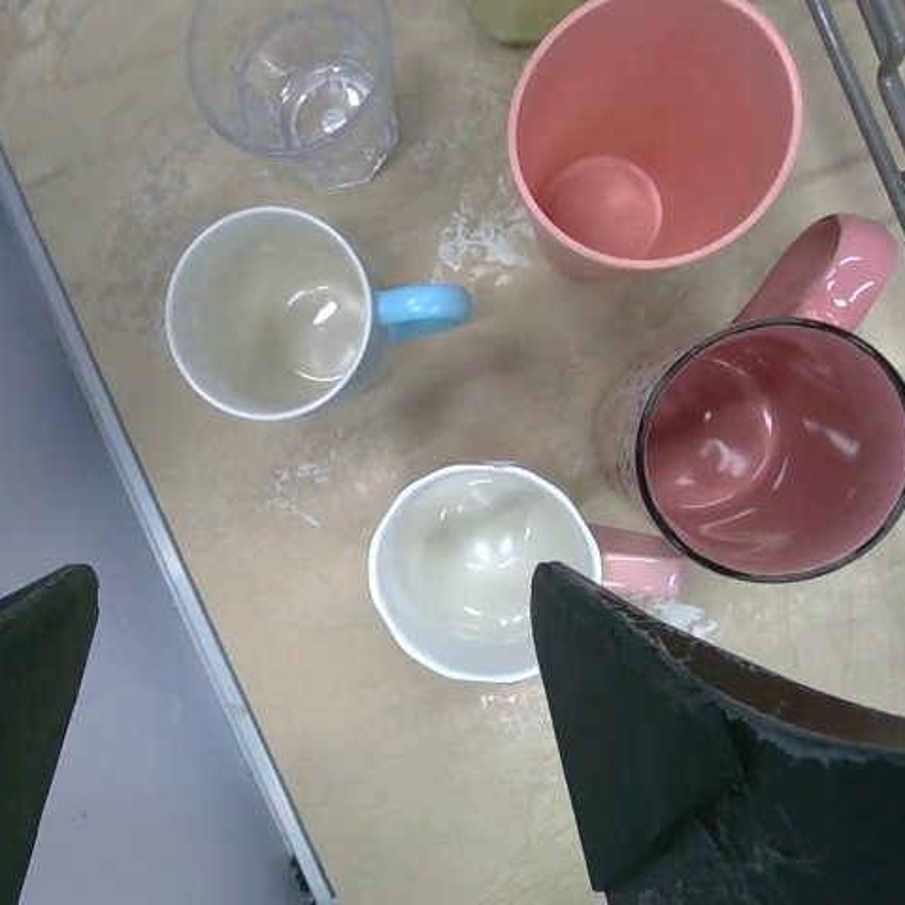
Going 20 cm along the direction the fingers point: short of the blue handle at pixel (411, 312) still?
no
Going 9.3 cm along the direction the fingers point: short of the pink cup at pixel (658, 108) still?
yes
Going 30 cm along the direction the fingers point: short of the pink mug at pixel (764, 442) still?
no
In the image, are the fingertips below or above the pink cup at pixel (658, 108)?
below
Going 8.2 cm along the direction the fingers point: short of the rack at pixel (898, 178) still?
yes
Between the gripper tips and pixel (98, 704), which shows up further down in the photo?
pixel (98, 704)
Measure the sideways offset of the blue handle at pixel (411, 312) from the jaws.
right 3.2 cm
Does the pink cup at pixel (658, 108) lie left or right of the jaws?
right
